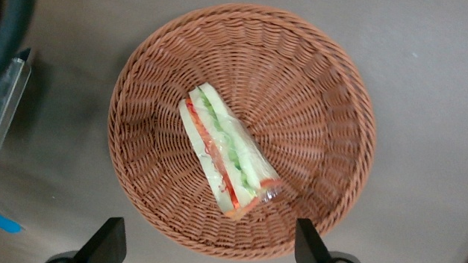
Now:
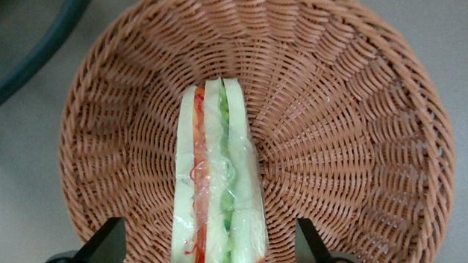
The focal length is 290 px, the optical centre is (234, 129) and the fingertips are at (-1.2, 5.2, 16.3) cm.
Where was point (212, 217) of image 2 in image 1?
[228, 167]
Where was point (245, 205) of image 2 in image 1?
[243, 152]
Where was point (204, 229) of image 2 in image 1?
[226, 175]
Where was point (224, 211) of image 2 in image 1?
[232, 160]
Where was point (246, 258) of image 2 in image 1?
[255, 177]
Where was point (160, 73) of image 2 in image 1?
[158, 101]
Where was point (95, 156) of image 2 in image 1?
[134, 159]
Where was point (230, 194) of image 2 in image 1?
[232, 150]
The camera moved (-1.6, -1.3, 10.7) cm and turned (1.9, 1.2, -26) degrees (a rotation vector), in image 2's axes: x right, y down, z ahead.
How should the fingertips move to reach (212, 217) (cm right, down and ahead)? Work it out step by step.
In image 1: (228, 167)
Lens distortion: small
Without the rotation = (228, 167) rotated by (-1.9, -1.2, 26) degrees = (204, 169)
Disparity in y = 169 − 217 = -48 px
Pixels from centre = 169 − 129 = 40 px
Depth = (focal length × move down − pixels from centre × move ahead) ÷ disparity = (290 × (-1.3) − 40 × 10.7) ÷ (-48) = (-377 − 428) ÷ (-48) = -805 ÷ (-48) = 16.8 cm
Right of the camera = (x − centre x) × depth ÷ focal length = (212 − 234) × 16.8 ÷ 290 = -1.3 cm
Down from the camera = (y − centre y) × depth ÷ focal length = (217 − 129) × 16.8 ÷ 290 = 5.1 cm
From the fingertips = (right, down, depth) − fingertips = (-1.3, 5.1, 16.8) − (-1.2, 5.2, 16.3) = (-0.1, -0.1, 0.5) cm
Would the fingertips close on that exact spot? yes
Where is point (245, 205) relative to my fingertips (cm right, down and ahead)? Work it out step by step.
In image 1: (243, 152)
Lens distortion: small
Without the rotation = (243, 152) rotated by (-1.9, -1.2, 26) degrees = (224, 162)
Disparity in y = 162 − 205 = -43 px
Pixels from centre = 162 − 129 = 33 px
Depth = (focal length × move down − pixels from centre × move ahead) ÷ disparity = (290 × (-1.3) − 33 × 10.7) ÷ (-43) = (-377 − 353.1) ÷ (-43) = -730.1 ÷ (-43) = 17.0 cm
Right of the camera = (x − centre x) × depth ÷ focal length = (245 − 234) × 17.0 ÷ 290 = 0.6 cm
Down from the camera = (y − centre y) × depth ÷ focal length = (205 − 129) × 17.0 ÷ 290 = 4.5 cm
From the fingertips = (right, down, depth) − fingertips = (0.6, 4.5, 17.0) − (-1.2, 5.2, 16.3) = (1.8, -0.7, 0.7) cm
Would the fingertips close on that exact spot? maybe
